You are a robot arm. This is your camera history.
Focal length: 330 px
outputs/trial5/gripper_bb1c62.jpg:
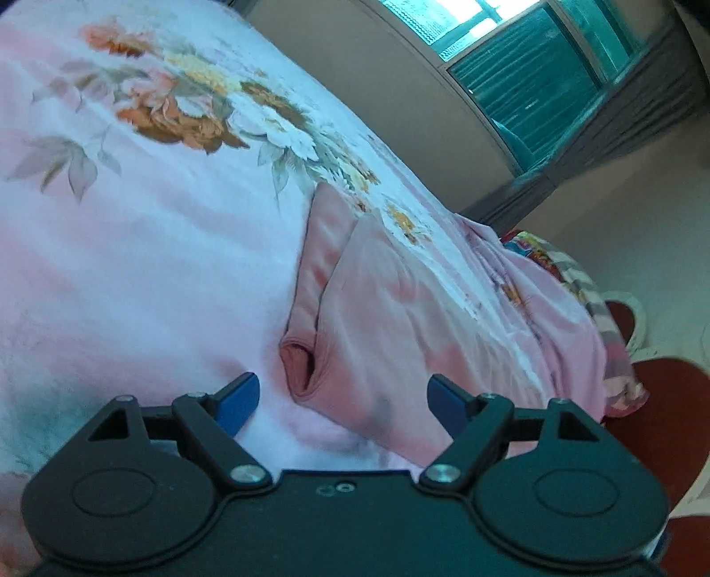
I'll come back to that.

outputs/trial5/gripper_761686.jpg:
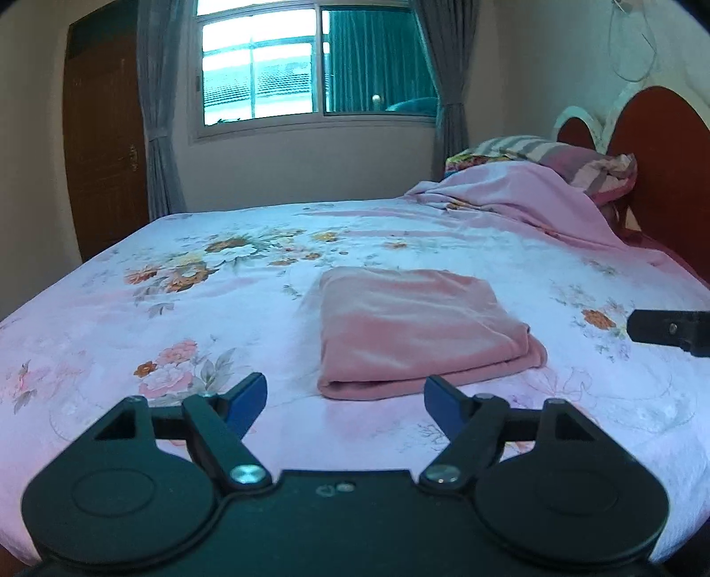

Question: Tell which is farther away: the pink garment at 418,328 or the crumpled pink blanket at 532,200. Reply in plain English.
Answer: In this photo, of the pink garment at 418,328 and the crumpled pink blanket at 532,200, the more distant one is the crumpled pink blanket.

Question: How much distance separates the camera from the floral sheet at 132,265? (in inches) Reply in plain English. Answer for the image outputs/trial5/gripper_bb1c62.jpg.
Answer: The estimated depth of the floral sheet at 132,265 from the camera is 4.6 inches.

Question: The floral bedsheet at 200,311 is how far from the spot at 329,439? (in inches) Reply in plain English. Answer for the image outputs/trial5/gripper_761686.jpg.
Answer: Measured point to point, the spot at 329,439 and the floral bedsheet at 200,311 are 12.6 inches apart.

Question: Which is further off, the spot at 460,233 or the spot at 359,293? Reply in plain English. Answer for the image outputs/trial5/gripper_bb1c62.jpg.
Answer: Of the spot at 460,233 and the spot at 359,293, the more remote from the camera is the spot at 460,233.

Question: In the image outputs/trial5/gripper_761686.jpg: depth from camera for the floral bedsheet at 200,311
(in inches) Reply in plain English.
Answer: The distance from the camera to the floral bedsheet at 200,311 is 18.9 inches.

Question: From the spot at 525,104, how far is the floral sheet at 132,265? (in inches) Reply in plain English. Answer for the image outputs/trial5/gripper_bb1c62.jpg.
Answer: The distance from the spot at 525,104 to the floral sheet at 132,265 is 79.3 inches.

